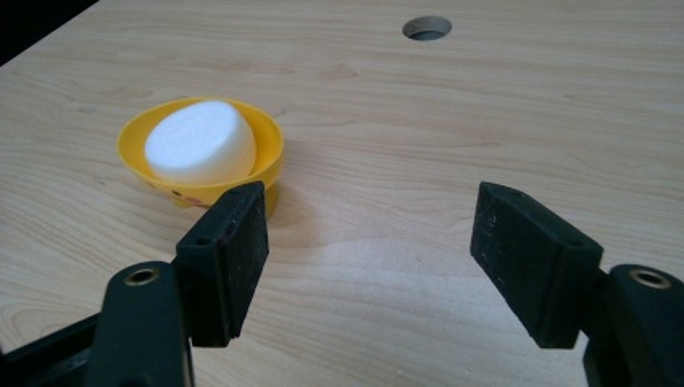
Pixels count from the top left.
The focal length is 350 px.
Which side should I shove the round white soap-like puck from, left or right, so it slides out of the frame across the more distant side edge?
=> left
If the shallow yellow plastic dish at pixel column 189, row 195 gets towed away from the middle of the image, which side goes first, right or left?
=> left
